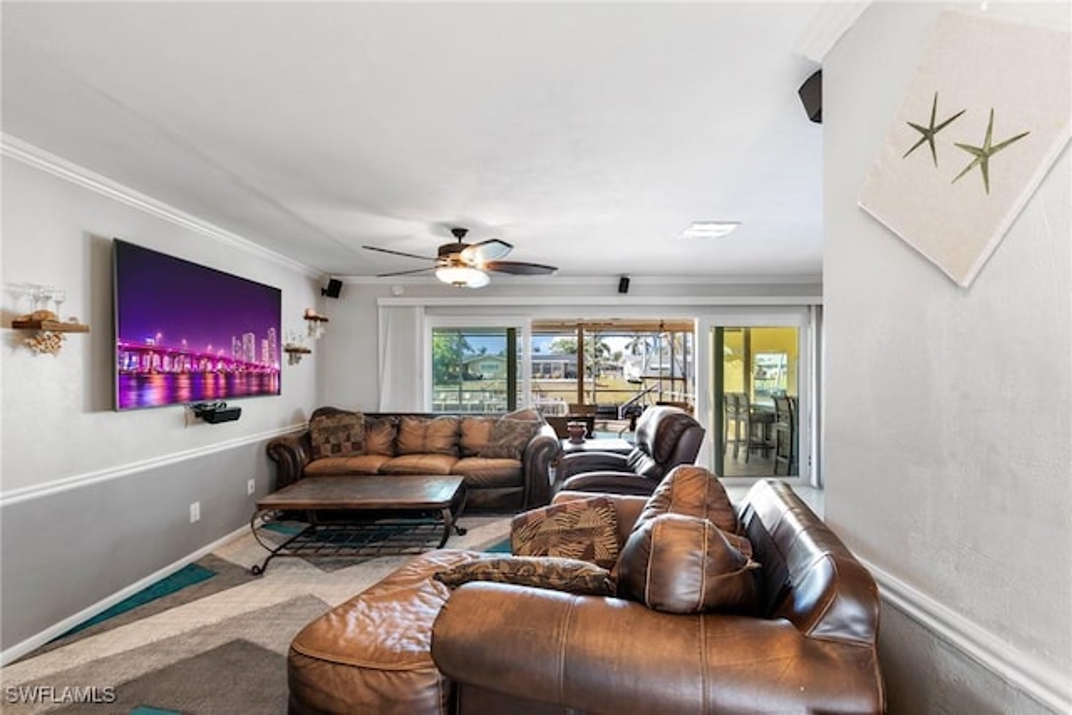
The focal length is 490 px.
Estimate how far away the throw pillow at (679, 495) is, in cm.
175.1
